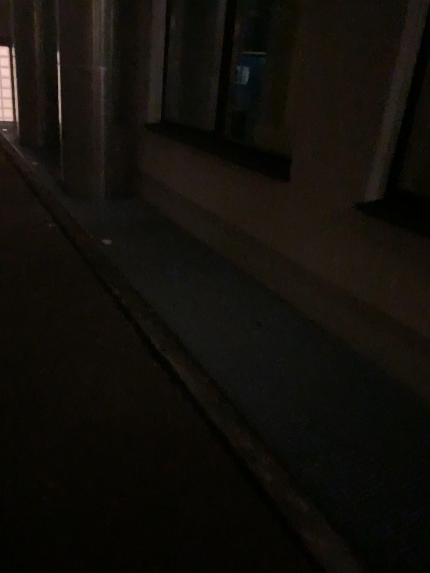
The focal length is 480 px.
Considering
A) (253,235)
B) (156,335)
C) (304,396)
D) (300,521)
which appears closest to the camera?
(300,521)

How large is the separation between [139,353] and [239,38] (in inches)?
113

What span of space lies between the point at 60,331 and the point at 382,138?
205 cm

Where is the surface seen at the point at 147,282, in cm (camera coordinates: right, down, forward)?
(-47, 1, 340)

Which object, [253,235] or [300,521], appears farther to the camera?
[253,235]

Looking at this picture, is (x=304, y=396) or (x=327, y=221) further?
(x=327, y=221)

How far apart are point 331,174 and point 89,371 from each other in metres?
1.77

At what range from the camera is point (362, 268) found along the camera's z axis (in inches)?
106

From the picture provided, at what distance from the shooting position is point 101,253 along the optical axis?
3.82 meters

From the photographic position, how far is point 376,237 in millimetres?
2596

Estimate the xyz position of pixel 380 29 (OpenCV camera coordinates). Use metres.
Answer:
(0.84, -1.27, 2.42)

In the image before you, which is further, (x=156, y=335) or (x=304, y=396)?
(x=156, y=335)

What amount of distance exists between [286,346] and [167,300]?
867 millimetres

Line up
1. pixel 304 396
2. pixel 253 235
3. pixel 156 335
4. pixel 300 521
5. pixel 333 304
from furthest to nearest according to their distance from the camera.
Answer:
1. pixel 253 235
2. pixel 333 304
3. pixel 156 335
4. pixel 304 396
5. pixel 300 521

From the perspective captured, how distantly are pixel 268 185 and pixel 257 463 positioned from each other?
6.82ft

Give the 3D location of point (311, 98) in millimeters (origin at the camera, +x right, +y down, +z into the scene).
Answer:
(596, -1116, 2943)

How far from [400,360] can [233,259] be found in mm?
1736

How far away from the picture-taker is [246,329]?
290 centimetres

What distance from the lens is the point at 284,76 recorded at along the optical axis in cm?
397

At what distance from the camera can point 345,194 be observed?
278cm

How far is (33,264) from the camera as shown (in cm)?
359

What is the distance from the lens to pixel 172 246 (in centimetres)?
413

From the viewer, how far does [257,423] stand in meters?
2.12
